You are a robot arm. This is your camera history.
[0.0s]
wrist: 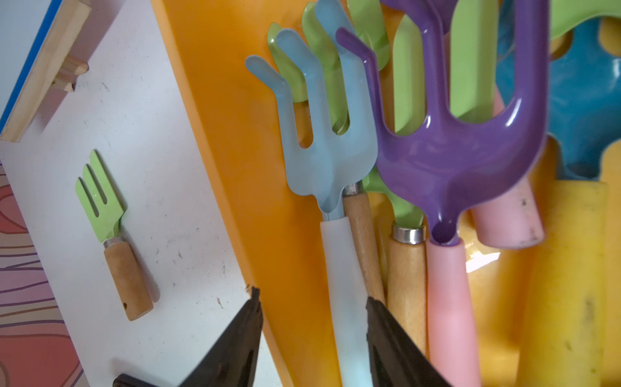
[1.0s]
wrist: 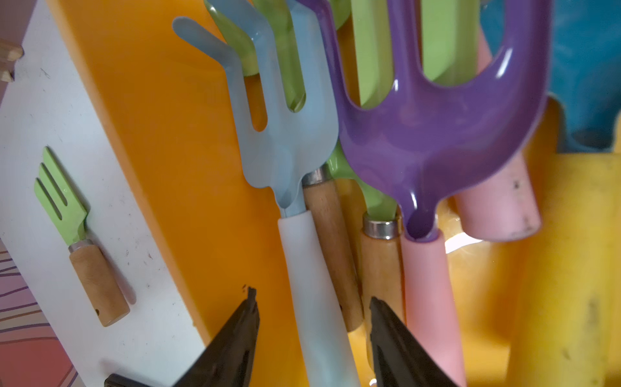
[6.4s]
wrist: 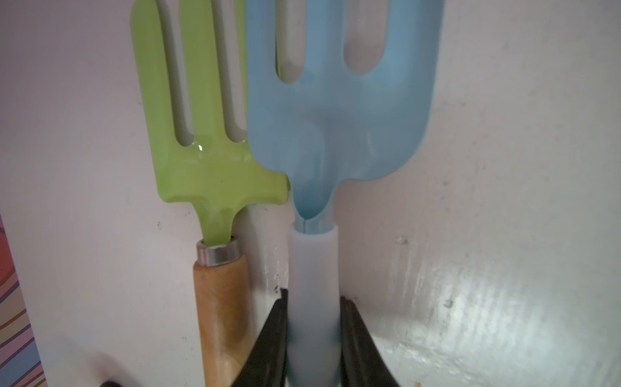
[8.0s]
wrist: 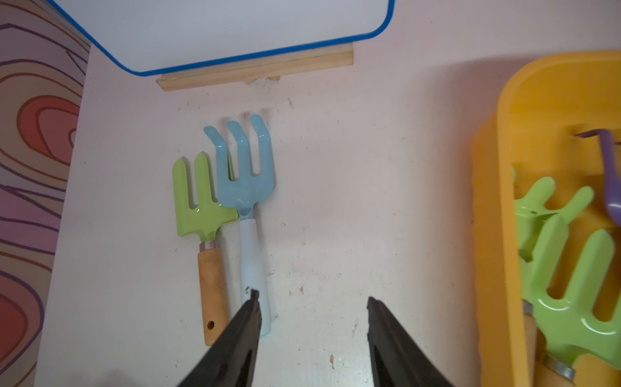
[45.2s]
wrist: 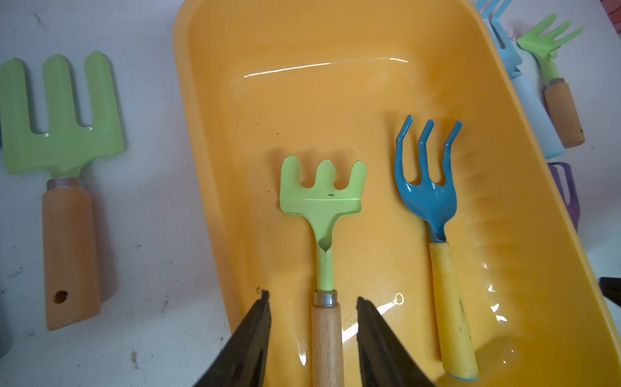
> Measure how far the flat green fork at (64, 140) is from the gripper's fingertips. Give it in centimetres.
About 21.1 cm
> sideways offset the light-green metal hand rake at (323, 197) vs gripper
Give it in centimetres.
1.0 cm right
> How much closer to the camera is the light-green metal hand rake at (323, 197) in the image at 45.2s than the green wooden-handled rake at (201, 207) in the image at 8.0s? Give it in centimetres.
5.8 cm
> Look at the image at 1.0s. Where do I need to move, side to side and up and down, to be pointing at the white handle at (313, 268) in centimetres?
0.1 cm right, 1.5 cm up
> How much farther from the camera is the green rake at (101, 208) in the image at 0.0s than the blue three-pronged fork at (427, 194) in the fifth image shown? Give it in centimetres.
4.8 cm
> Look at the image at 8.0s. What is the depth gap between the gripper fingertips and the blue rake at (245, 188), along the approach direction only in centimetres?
About 15.3 cm
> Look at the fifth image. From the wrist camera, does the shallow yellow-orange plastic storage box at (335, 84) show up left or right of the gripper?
Right
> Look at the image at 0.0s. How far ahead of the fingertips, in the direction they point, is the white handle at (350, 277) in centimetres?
About 2.0 cm
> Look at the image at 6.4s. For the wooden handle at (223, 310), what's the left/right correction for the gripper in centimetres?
3.7 cm left
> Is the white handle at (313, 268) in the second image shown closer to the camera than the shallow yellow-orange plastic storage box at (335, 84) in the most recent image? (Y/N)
Y
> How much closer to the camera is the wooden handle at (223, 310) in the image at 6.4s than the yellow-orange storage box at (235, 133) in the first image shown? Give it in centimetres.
2.6 cm
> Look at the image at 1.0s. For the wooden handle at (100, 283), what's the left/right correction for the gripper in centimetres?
21.1 cm left
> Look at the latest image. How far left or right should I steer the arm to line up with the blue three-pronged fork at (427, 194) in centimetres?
11.4 cm right
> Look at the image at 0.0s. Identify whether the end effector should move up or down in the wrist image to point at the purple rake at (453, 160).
Up
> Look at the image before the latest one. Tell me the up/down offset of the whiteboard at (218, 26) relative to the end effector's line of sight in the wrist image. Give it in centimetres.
12.6 cm up
